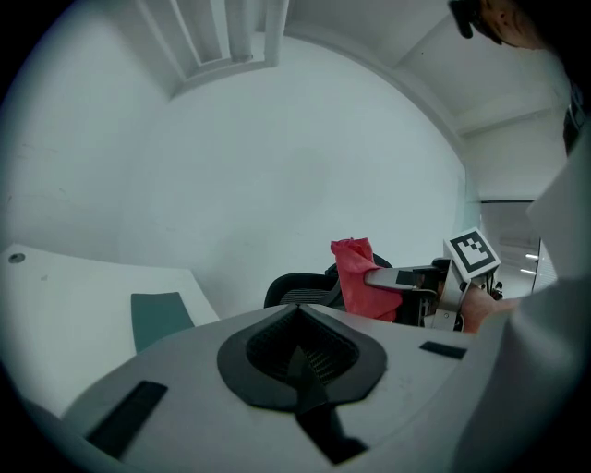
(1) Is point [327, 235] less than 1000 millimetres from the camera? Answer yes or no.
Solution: Yes.
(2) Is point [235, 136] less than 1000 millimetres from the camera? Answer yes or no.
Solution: Yes.
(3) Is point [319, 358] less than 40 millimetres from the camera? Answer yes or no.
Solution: No.
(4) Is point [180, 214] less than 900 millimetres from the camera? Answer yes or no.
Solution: Yes.
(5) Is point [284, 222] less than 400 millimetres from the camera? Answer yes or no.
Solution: No.
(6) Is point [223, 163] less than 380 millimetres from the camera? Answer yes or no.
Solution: No.
